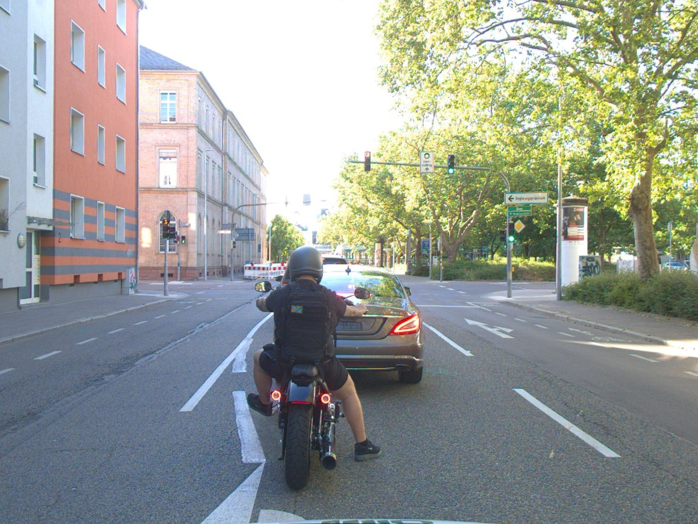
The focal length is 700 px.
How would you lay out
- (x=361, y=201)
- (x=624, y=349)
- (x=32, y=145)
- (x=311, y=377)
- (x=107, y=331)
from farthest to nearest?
(x=361, y=201) > (x=32, y=145) > (x=107, y=331) > (x=624, y=349) > (x=311, y=377)

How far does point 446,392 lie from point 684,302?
11535 millimetres

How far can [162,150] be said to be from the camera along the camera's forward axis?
48000mm

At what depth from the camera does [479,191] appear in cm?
5742

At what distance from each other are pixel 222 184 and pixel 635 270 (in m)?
42.2

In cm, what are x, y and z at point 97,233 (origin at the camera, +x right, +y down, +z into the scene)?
(-923, -100, 2573)

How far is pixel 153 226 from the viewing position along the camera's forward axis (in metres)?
47.9

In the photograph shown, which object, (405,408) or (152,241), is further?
(152,241)

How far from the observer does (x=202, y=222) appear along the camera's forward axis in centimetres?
5071

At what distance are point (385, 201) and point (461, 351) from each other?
5904cm

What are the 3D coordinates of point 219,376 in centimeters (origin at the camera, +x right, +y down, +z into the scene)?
(-172, 144, 933)

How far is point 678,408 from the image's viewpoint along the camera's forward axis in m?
7.60

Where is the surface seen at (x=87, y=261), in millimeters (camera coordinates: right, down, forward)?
(-9173, -6, 24648)

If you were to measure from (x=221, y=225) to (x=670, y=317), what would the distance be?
45731 millimetres

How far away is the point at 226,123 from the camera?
6036 centimetres

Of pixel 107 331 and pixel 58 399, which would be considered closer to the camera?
pixel 58 399

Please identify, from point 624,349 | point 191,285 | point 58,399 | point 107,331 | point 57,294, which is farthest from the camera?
point 191,285

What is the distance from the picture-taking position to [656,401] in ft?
26.2

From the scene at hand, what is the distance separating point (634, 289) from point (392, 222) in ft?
173

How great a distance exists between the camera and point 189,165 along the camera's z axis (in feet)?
157

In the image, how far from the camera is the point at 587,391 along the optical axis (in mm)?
8633

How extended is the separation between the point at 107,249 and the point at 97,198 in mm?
2145

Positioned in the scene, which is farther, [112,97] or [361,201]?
[361,201]
